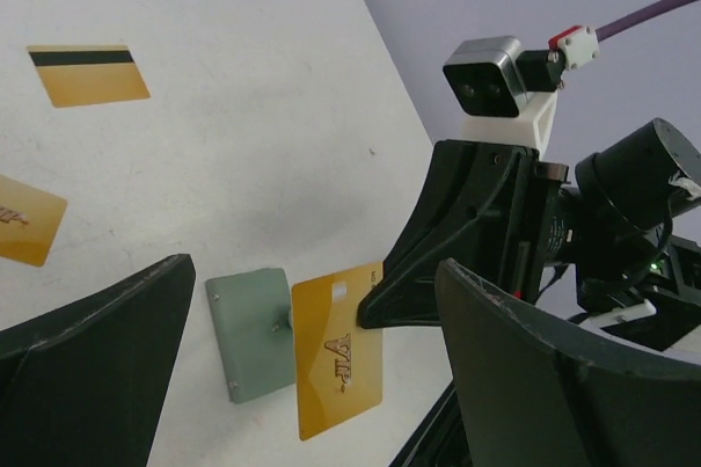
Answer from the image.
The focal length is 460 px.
If every pixel's x is replaced by image width minus x, does the gold card located at (337, 350) then sit to the left or right of the plain card located at (1, 212)?
[a] right [b] left
b
If the plain card located at (1, 212) should be pushed away from the gold card located at (337, 350), do the fingers go on its left or right side in the camera image?
[a] left [b] right
b
Which of the plain card located at (1, 212) or the gold card located at (337, 350) sits with a smaller gap to the image's upper border?
[a] the plain card [b] the gold card
a
